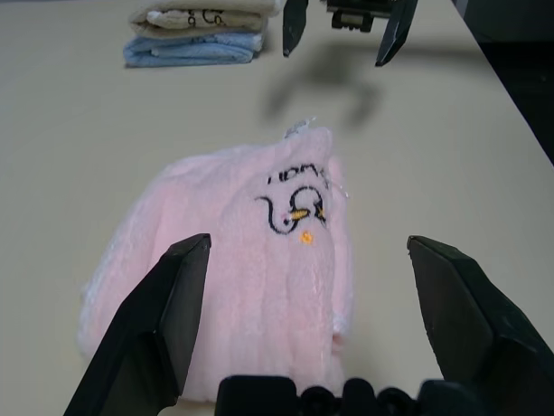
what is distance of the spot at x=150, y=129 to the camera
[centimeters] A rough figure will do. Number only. 35
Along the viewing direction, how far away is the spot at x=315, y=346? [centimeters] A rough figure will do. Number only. 15
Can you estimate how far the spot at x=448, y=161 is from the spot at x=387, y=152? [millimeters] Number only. 47
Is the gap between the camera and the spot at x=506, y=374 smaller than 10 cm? Yes.
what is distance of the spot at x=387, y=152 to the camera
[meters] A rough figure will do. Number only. 0.29
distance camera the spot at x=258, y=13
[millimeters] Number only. 407
